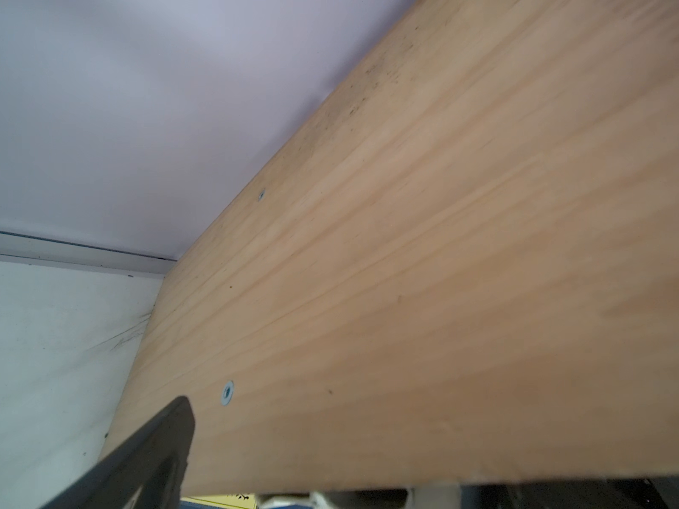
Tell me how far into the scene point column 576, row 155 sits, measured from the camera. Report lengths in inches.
2.7 inches
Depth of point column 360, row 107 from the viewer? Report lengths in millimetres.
153 millimetres
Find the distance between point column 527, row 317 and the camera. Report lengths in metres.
0.063 metres
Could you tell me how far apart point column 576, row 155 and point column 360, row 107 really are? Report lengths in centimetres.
10.9 centimetres
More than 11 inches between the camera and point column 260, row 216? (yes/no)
no
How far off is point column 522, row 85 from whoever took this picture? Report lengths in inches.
3.4 inches
